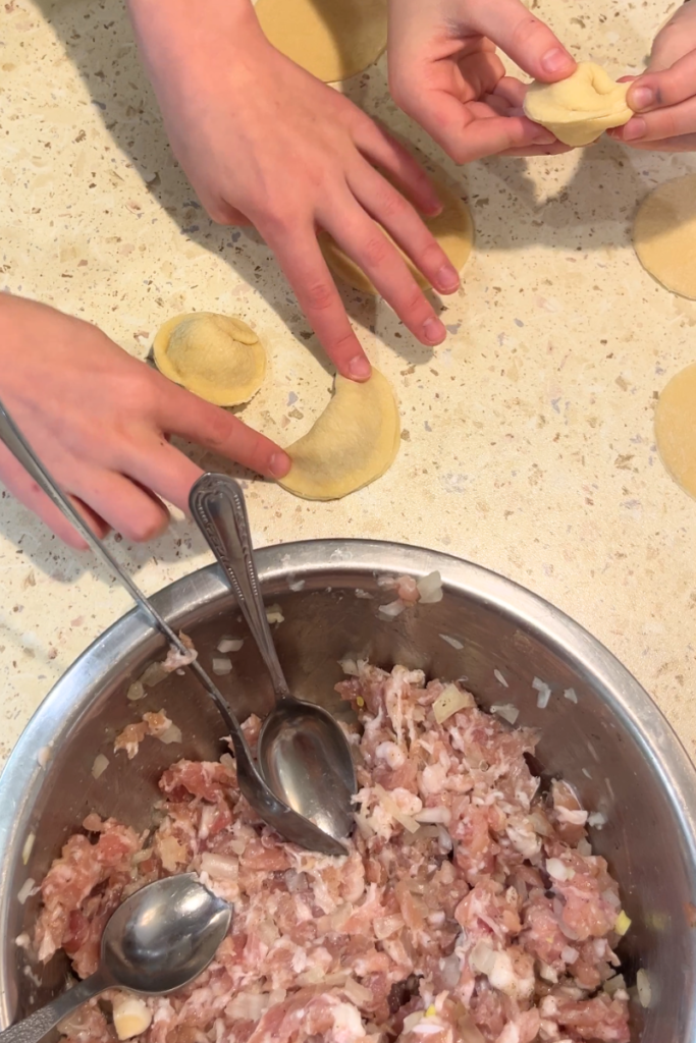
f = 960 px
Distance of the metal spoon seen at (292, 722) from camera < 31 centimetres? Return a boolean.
false
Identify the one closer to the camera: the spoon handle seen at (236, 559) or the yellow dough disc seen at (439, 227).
the spoon handle
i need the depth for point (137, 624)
38.1 centimetres
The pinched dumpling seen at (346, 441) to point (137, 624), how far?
12.1 centimetres
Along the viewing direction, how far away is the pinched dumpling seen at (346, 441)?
42.5 centimetres
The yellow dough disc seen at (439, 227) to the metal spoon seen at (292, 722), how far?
24.4 centimetres
